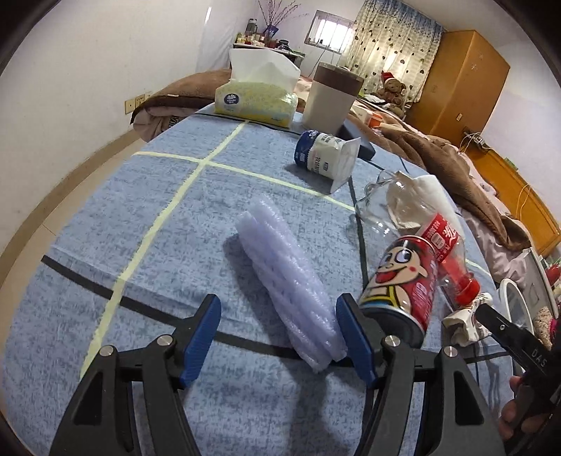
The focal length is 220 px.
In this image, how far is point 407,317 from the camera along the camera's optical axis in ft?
0.305

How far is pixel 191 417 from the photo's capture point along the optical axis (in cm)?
7.4

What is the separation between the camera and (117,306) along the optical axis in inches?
3.83

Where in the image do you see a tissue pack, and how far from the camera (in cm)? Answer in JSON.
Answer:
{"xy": [256, 98], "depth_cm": 28.6}

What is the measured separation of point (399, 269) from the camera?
4.80 inches

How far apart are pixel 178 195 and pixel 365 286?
0.553 ft

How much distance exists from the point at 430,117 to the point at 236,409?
8.108ft

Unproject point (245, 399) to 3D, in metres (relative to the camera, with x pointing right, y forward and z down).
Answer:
(-0.016, 0.089, 0.080)

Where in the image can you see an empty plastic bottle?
(421, 228)

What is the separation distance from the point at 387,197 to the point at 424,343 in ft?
0.569

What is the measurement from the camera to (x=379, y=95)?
1.853 m

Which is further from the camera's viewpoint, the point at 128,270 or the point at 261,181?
the point at 261,181

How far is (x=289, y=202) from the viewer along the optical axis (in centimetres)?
19.5

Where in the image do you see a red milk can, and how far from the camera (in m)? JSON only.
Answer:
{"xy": [400, 291], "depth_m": 0.106}

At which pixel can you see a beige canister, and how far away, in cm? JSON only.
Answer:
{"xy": [333, 98], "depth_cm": 29.1}

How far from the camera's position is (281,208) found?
0.610 feet

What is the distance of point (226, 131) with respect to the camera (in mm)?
264

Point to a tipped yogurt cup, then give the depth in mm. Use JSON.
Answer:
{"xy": [326, 154], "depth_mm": 210}

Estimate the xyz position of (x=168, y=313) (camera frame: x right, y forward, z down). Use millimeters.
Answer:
(-61, 106, 40)

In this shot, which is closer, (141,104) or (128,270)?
(128,270)

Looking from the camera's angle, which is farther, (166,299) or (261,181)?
(261,181)

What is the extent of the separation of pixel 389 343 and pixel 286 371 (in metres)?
0.060
